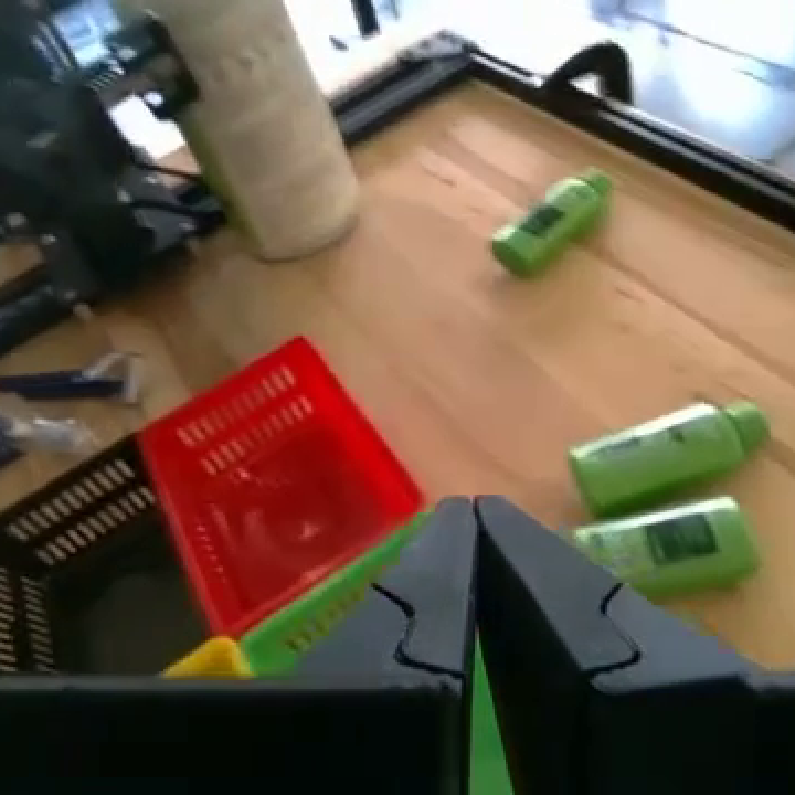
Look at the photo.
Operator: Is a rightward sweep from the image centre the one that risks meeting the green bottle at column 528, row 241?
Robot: Yes
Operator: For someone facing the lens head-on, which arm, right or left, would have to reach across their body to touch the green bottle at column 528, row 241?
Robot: Right
